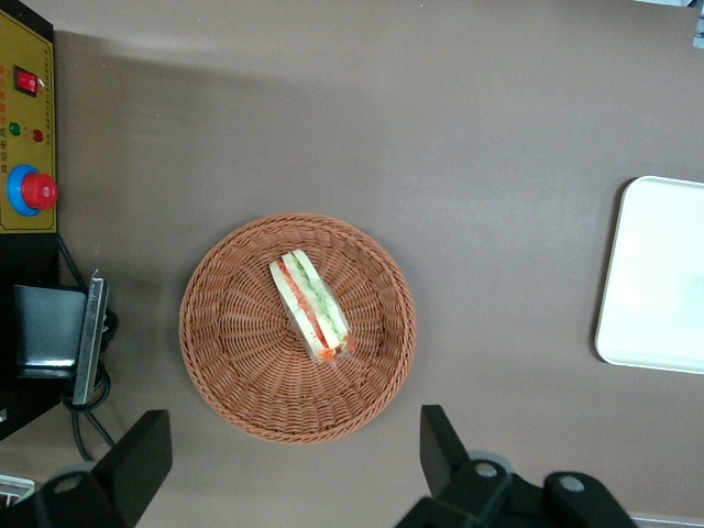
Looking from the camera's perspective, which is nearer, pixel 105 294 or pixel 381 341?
pixel 105 294

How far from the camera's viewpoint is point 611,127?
0.57m

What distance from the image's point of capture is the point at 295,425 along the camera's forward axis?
21.93 inches

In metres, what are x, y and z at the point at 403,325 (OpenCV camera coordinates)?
(0.060, 0.070, 0.537)

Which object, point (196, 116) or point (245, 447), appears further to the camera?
point (245, 447)

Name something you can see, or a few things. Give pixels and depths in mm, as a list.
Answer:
- sandwich (311, 304): 480 mm

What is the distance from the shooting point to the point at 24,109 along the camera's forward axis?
47.8 centimetres

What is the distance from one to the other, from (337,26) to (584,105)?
34.2cm

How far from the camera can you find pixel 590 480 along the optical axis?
9.6 cm

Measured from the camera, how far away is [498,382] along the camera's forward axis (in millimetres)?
606

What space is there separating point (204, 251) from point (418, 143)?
319mm

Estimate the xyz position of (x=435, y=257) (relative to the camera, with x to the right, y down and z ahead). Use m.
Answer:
(0.109, -0.016, 0.581)

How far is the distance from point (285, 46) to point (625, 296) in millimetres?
572

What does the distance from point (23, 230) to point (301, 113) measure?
357 millimetres

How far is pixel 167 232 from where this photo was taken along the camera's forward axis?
56.4 centimetres

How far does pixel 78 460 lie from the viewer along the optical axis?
0.60 metres

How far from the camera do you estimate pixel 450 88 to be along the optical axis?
557 mm
